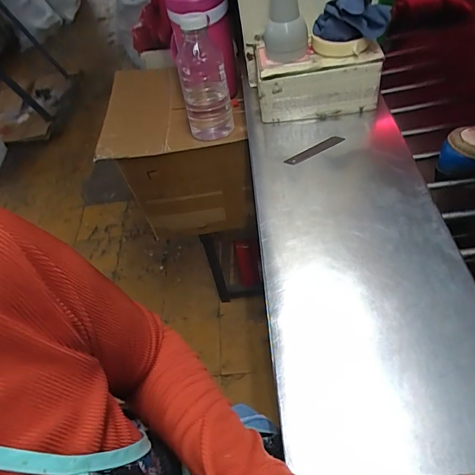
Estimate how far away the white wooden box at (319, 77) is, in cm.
65.7
